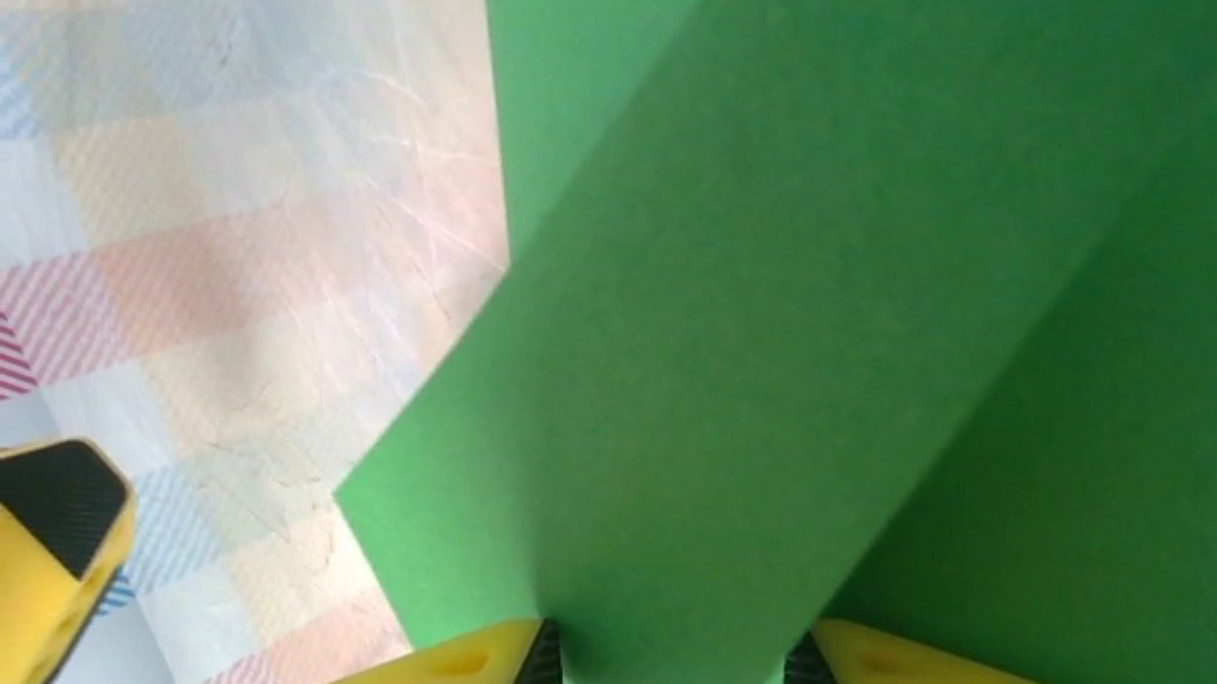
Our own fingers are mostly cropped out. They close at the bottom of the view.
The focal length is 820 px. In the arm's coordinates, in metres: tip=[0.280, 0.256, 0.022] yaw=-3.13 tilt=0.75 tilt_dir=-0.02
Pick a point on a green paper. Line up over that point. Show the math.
Green paper: pixel (774, 289)
Spot straight below the gripper: (672, 660)
Error right in the picture ≈ 0.010 m
Error up in the picture ≈ 0.047 m
Picture right, in the arm's axes = (cos(yaw), sin(yaw)) = (cos(-3.13), sin(-3.13)) = (-1.000, -0.012)
Picture up, in the arm's axes = (-sin(yaw), cos(yaw)) = (0.012, -1.000)
Move = error right · picture right + error up · picture up = 0.010 · (-1.000, -0.012) + 0.047 · (0.012, -1.000) = (-0.009, -0.047) m
Goal = tip + move = (0.280, 0.256) + (-0.009, -0.047) = (0.271, 0.209) m
Length of the move = √((-0.009)² + (-0.047)²) = 0.048 m
Lined up already (within 0.02 m)? 0.048 ≥ 0.02, so no
